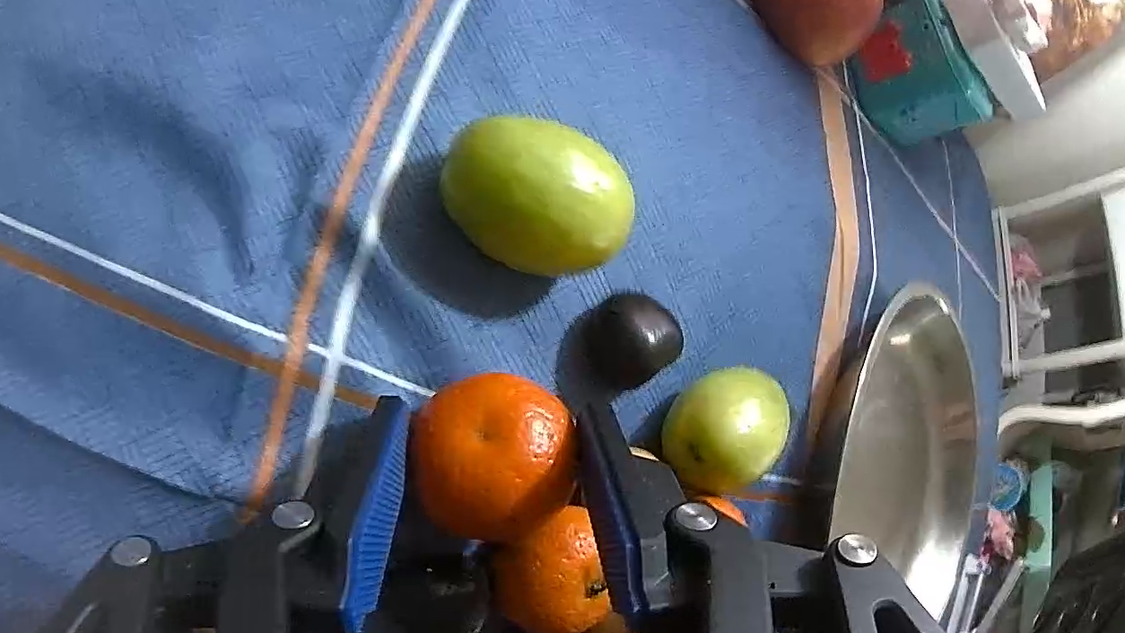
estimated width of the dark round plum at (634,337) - 2.7 cm
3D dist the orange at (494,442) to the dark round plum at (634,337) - 5.6 cm
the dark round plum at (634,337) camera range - 14.6 cm
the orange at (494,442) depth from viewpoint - 10.9 cm
